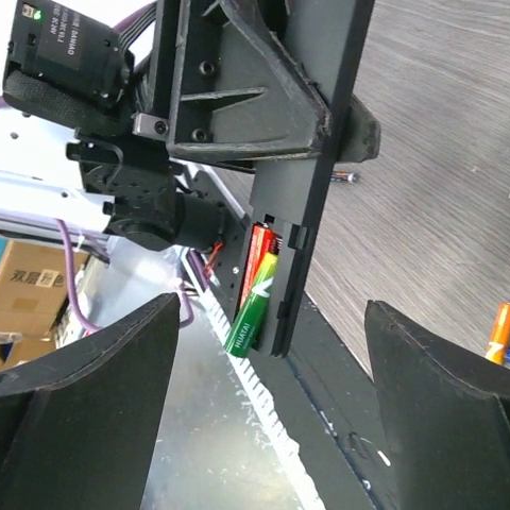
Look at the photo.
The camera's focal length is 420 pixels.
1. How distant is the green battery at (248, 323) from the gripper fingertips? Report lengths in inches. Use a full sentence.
The distance separating the green battery at (248, 323) from the fingertips is 0.7 inches.
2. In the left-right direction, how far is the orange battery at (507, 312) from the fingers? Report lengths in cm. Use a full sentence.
The lateral offset of the orange battery at (507, 312) from the gripper fingertips is 14.7 centimetres to the right.
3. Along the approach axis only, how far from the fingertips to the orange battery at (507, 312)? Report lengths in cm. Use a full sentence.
Measured along the approach axis, the fingertips are short of the orange battery at (507, 312) by 5.8 centimetres.
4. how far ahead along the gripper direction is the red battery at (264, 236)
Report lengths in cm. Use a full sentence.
The remaining forward travel before the fingers are even with the red battery at (264, 236) is 3.1 centimetres.
